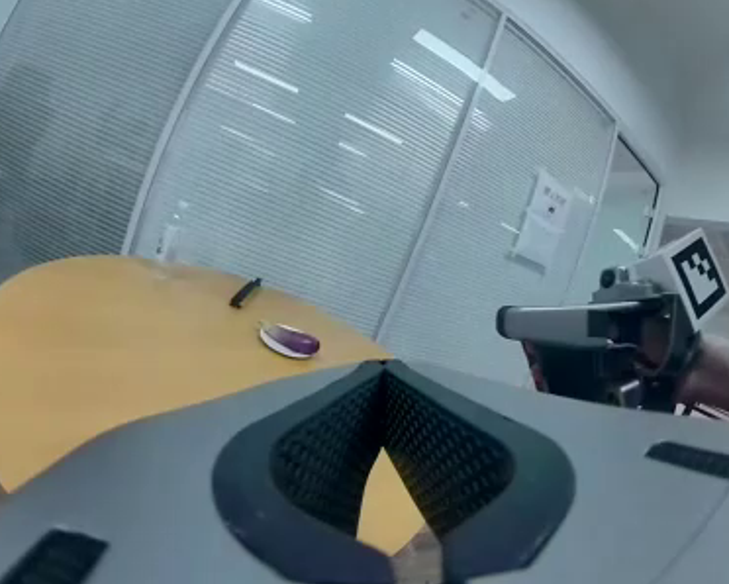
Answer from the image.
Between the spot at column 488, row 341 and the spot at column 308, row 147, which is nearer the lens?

spot at column 308, row 147

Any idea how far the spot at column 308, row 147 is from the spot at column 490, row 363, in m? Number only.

1.49

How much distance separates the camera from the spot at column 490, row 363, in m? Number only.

1.65

